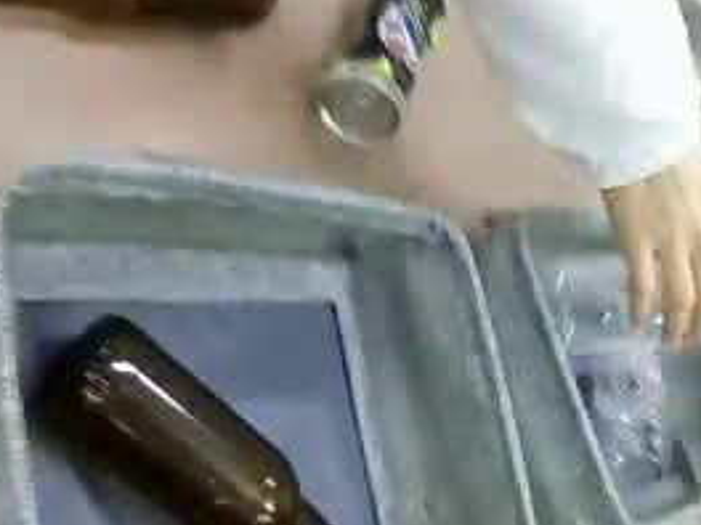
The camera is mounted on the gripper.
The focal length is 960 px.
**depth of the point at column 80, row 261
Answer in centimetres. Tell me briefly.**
The point at column 80, row 261 lies at roughly 44.1 centimetres from the camera.

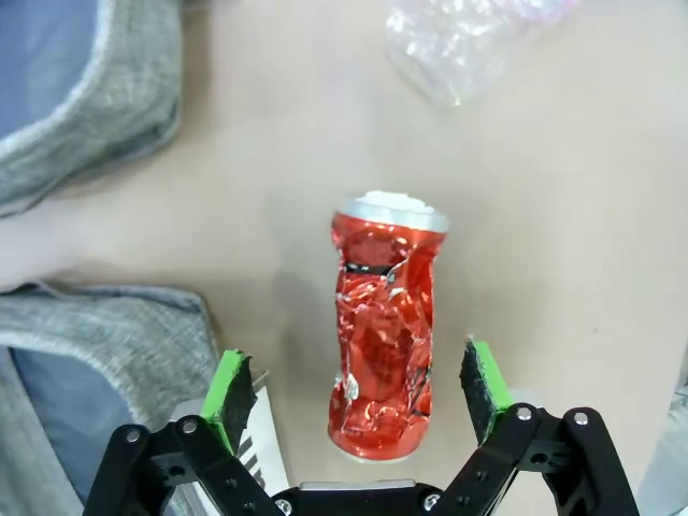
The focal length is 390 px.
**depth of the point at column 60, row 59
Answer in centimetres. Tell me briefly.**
The point at column 60, row 59 lies at roughly 17.0 centimetres from the camera.

